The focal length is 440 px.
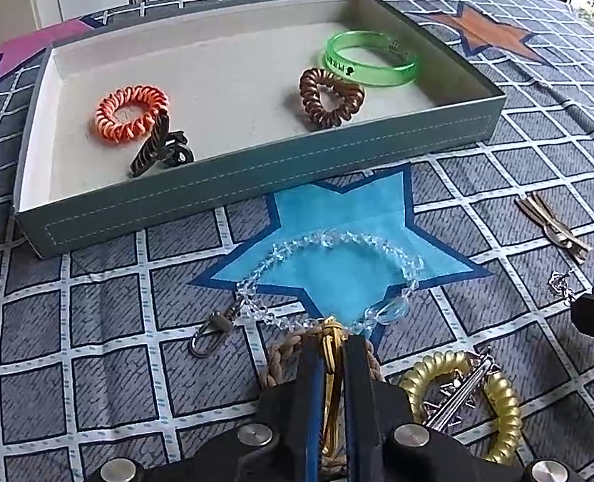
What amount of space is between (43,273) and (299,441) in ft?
0.59

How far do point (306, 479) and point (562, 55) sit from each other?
48.7 cm

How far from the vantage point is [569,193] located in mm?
243

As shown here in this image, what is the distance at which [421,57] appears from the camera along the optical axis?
1.034 feet

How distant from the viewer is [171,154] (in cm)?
23.4

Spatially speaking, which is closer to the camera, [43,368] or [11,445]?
[11,445]

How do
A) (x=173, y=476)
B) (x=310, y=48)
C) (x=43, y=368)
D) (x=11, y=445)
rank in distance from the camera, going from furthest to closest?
1. (x=310, y=48)
2. (x=43, y=368)
3. (x=11, y=445)
4. (x=173, y=476)

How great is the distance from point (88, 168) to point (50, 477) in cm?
17.7

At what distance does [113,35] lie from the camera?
1.045 ft

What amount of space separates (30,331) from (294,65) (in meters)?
0.26

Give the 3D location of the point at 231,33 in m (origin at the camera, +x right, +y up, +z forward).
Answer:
(-0.061, 0.183, 0.357)

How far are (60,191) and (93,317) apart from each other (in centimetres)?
9.4

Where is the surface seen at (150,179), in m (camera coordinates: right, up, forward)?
(-0.068, 0.028, 0.195)

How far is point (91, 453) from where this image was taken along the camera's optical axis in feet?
0.48

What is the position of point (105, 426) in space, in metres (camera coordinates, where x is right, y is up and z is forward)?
(-0.078, -0.074, 0.154)

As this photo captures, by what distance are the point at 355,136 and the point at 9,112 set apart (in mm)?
291

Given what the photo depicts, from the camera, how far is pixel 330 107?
0.930 ft

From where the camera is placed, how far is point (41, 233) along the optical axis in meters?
0.19

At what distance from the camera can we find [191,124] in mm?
272

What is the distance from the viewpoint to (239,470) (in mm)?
70

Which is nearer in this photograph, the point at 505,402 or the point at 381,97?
the point at 505,402

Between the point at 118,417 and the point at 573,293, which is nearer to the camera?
the point at 118,417

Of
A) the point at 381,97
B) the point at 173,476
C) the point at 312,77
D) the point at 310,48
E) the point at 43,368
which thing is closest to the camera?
the point at 173,476
